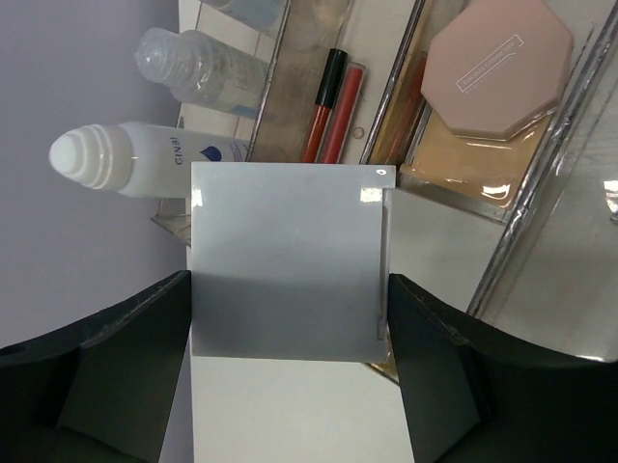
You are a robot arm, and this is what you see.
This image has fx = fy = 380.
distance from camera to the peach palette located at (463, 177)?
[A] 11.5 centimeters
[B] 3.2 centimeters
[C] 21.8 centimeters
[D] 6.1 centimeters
[C]
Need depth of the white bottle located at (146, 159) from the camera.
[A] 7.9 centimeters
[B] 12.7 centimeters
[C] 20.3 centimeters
[C]
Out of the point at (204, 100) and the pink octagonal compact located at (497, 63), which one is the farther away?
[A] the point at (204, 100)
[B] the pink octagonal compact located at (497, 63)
[A]
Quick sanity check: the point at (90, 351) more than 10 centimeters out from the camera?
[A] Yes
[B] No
[B]
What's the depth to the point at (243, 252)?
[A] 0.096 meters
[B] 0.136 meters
[B]
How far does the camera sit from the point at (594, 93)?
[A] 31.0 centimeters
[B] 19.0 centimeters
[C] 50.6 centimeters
[B]
